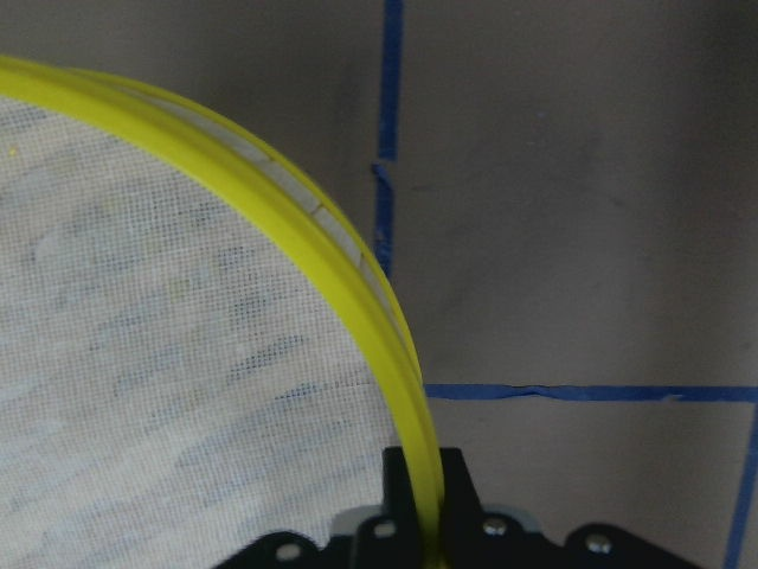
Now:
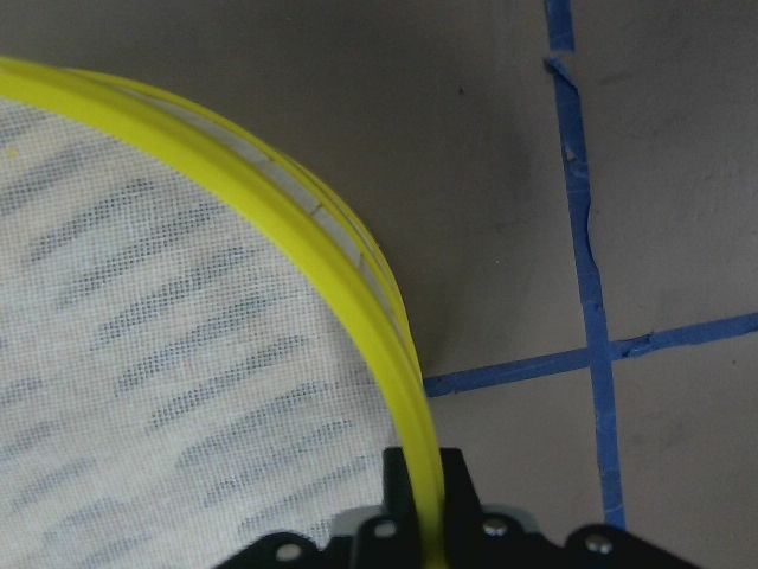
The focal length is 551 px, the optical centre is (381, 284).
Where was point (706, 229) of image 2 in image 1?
[475, 313]
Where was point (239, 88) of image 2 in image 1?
hidden
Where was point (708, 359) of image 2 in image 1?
[465, 413]
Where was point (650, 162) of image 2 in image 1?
[439, 255]
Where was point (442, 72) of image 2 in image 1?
[293, 155]
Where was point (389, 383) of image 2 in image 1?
moved
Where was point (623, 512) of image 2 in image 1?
hidden
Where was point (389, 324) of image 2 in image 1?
moved
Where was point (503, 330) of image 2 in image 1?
hidden
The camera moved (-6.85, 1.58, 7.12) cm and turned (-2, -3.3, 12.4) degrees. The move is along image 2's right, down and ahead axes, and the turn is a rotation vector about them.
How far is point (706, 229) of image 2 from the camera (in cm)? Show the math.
Match in image 1: (475, 313)
Lens distortion: small
Corrected for the turn = (475, 313) rotated by (2, 3.3, -12.4) degrees = (510, 270)
Parallax in x = 510 − 706 = -196 px
Pixels from centre = 510 − 381 = 129 px
Depth = (focal length × move right − pixels from centre × move ahead) ÷ parallax = (551 × (-6.85) − 129 × 7.12) ÷ (-196) = (-3774.35 − 918.48) ÷ (-196) = -4692.83 ÷ (-196) = 23.9 cm
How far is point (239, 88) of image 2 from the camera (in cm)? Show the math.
Match in image 1: hidden, so can't triangulate
Estimated depth ≈ 22.0 cm
